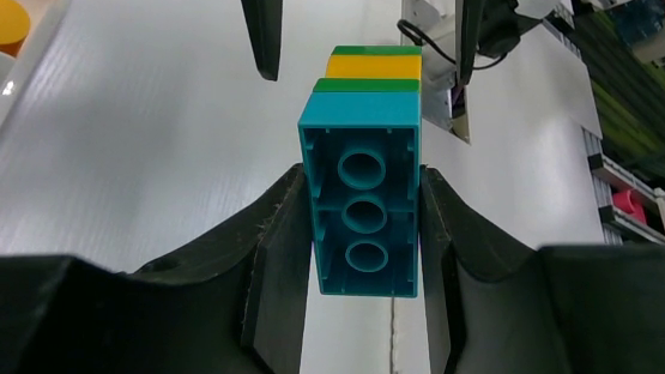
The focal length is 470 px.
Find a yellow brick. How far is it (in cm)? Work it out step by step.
Position in the image: (342, 65)
Opposite edges: (327, 65), (421, 67)
Size in pixels = √((421 - 327)² + (67 - 65)²) = 94 px
Physical size ≈ 3.1 cm
Distance from the camera = focal length × physical size / size in pixels = 470 × 3.1 / 94 = 15.5 cm
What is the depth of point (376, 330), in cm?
42.4
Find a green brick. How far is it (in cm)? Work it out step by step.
Position in the image: (326, 85)
Opposite edges: (315, 85), (419, 85)
Size in pixels = 419 - 315 = 104 px
Physical size ≈ 3.1 cm
Distance from the camera = focal length × physical size / size in pixels = 470 × 3.1 / 104 = 14.0 cm
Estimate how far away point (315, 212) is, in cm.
13.3
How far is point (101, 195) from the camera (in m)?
0.309
